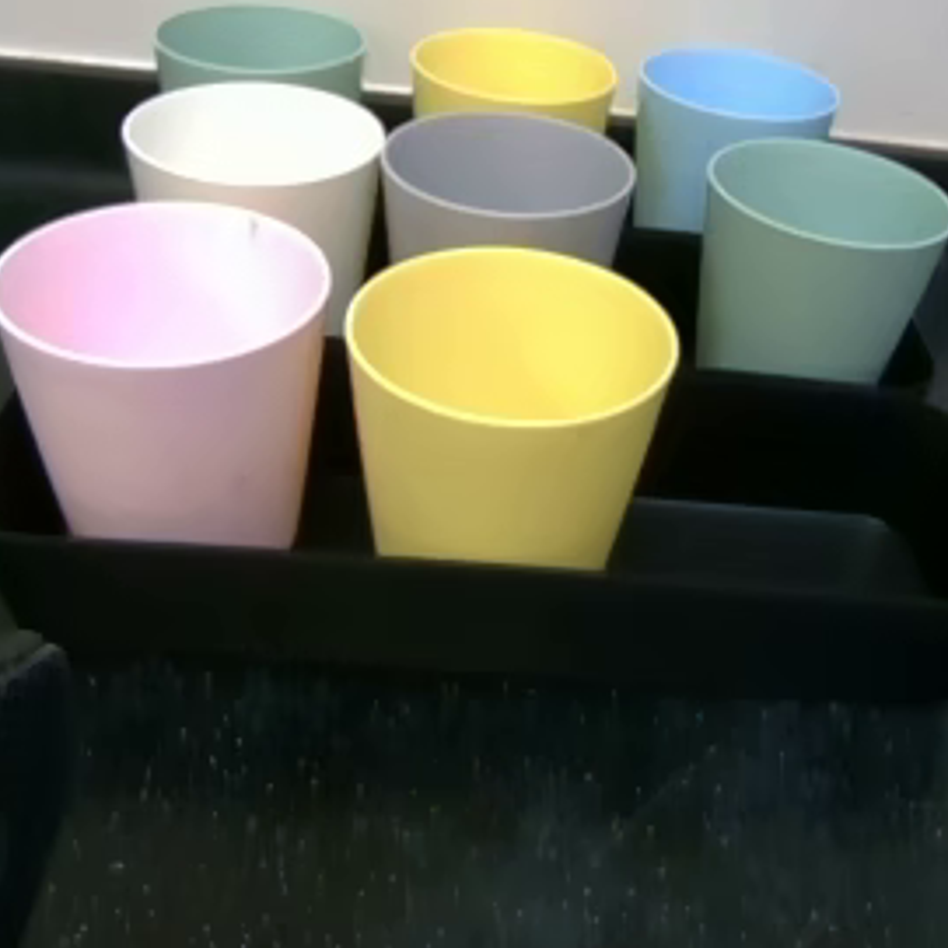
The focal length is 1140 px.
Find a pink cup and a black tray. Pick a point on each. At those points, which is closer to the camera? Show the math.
Pink cup: at (152, 295), depth ≈ 28.3 cm
Black tray: at (729, 603), depth ≈ 25.6 cm
Compare the depths: 25.6 < 28.3
Closer to the camera: black tray
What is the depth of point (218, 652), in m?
0.276
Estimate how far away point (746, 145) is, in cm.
35.5
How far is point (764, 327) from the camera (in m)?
0.336
